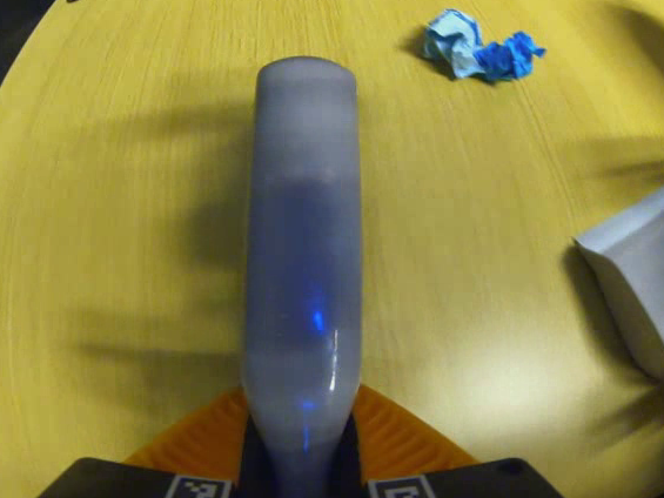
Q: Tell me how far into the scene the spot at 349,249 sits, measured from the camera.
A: Looks like 115 millimeters.
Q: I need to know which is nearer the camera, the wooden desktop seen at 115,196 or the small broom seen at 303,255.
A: Going with the small broom.
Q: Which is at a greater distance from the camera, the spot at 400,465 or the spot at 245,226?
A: The farther one is the spot at 245,226.
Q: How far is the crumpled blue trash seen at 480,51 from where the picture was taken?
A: About 194 millimeters from the camera.
